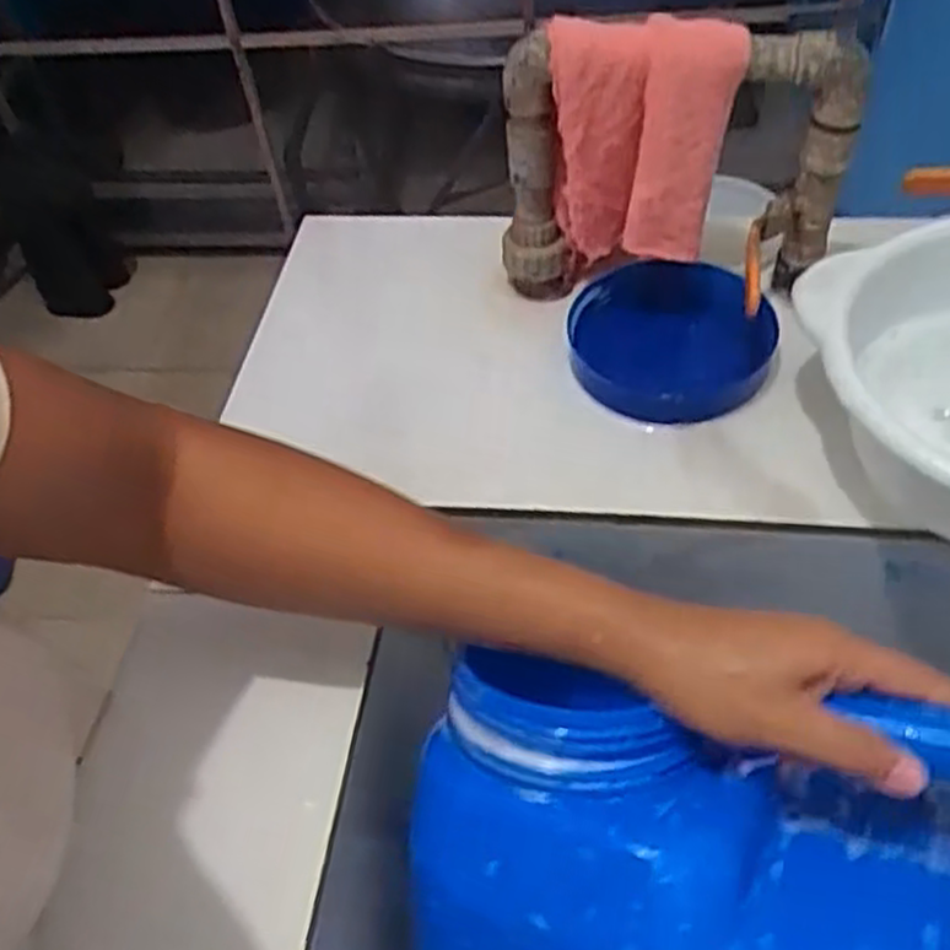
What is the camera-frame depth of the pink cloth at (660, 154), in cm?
55.1
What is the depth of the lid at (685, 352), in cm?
57.4
